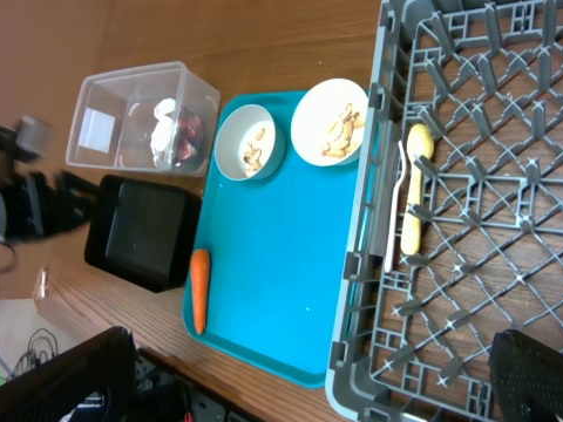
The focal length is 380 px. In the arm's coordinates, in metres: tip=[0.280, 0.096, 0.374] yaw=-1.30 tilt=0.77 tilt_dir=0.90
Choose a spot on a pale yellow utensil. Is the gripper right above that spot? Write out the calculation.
Pale yellow utensil: at (411, 230)
Spot straight below the gripper: (480, 292)
Gap right in the picture ≈ -0.066 m
Gap up in the picture ≈ 0.068 m
Picture right, in the arm's axes = (cos(yaw), sin(yaw)) = (cos(-1.30), sin(-1.30)) = (0.267, -0.964)
Picture up, in the arm's axes = (-sin(yaw), cos(yaw)) = (0.964, 0.267)
Move = gap right · picture right + gap up · picture up = -0.066 · (0.267, -0.964) + 0.068 · (0.964, 0.267) = (0.048, 0.082) m
Goal = tip + move = (0.280, 0.096) + (0.048, 0.082) = (0.328, 0.178) m
Distance to move = √(0.048² + 0.082²) = 0.095 m
Lined up (within 0.02 m)? 0.095 ≥ 0.02, so no
